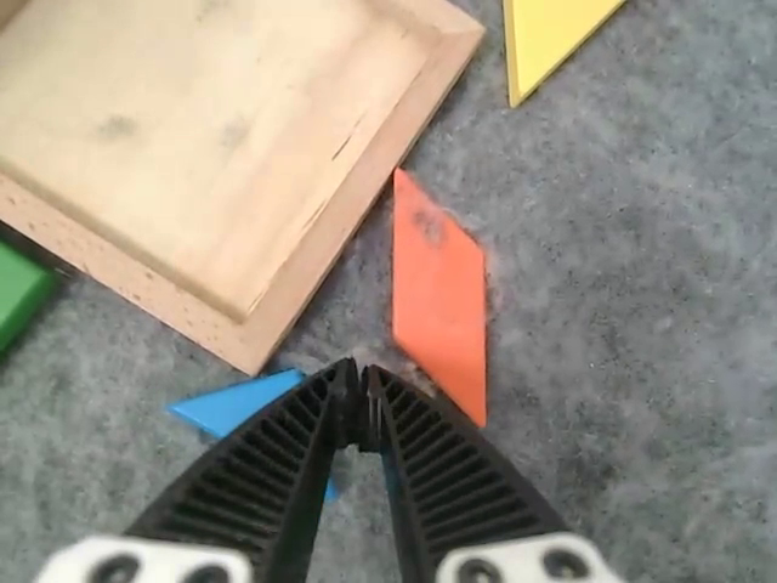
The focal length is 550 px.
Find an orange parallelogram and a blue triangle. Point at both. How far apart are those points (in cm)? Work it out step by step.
Orange parallelogram: at (438, 260), depth ≈ 14.9 cm
Blue triangle: at (220, 412), depth ≈ 13.8 cm
Gap in the image plane ≈ 6.8 cm
Depth gap = 14.9 − 13.8 = 1.1 cm
Total distance = √(gap in the image plane² + depth gap²) = √(6.8² + 1.1²) = 6.9 cm
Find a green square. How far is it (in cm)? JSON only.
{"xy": [28, 284], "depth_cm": 13.5}
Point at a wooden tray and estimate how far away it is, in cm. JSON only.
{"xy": [198, 148], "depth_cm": 15.3}
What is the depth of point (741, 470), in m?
0.164
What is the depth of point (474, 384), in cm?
14.7
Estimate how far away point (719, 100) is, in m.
0.184
